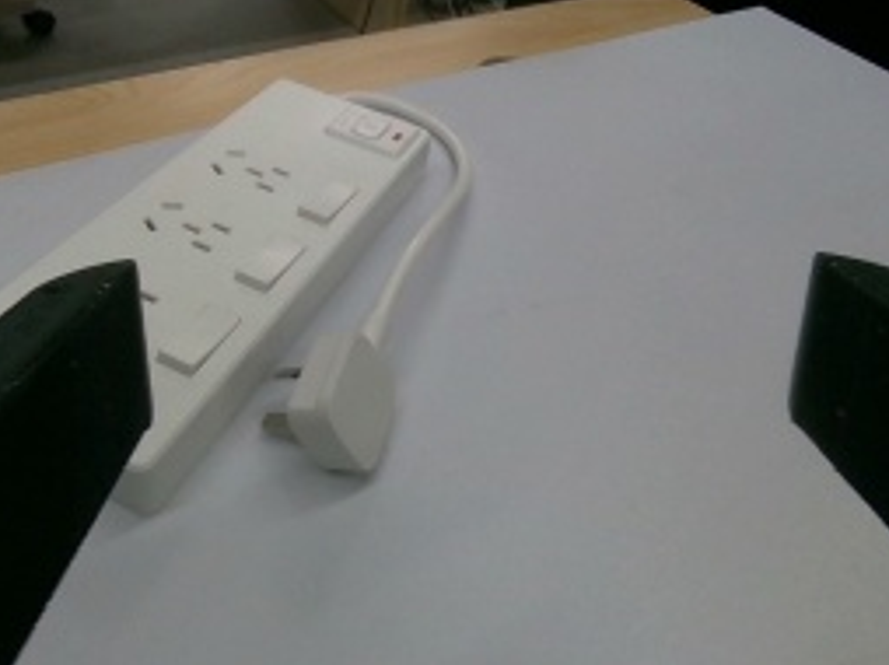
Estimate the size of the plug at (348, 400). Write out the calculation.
Physical span ≈ 3.8 cm
Edges: (312, 455), (377, 356)
Apparent span = √((377 − 312)² + (455 − 356)²) = 118 px
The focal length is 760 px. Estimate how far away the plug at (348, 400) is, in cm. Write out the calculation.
Distance from the camera = focal length × physical span / apparent span = 760 × 3.8 / 118 = 24.5 cm
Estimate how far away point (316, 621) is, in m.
0.21
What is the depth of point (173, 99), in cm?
44.0
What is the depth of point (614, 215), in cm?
37.3
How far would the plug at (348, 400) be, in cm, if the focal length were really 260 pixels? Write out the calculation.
Distance from the camera = focal length × physical span / apparent span = 260 × 3.8 / 118 = 8.4 cm
